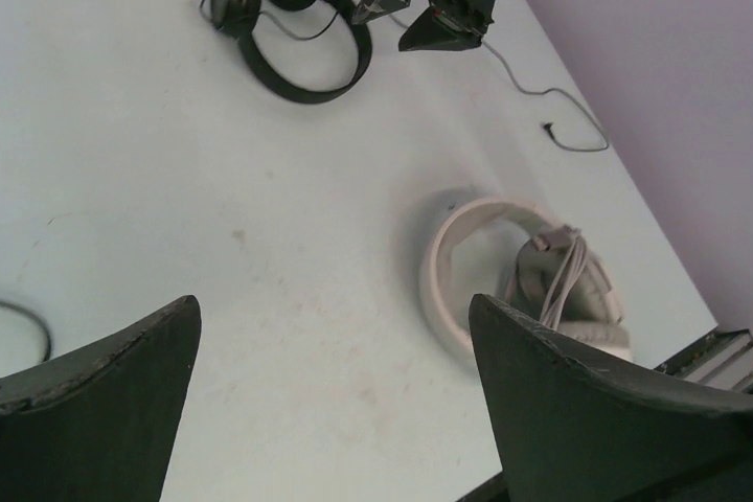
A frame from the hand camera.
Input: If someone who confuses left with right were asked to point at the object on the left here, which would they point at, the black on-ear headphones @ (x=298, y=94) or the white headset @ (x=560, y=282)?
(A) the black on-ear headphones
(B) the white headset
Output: B
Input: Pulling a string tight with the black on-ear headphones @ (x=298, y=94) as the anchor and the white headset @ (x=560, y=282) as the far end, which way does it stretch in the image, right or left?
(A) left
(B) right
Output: B
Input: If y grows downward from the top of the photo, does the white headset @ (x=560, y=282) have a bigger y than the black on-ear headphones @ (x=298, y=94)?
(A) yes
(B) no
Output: A
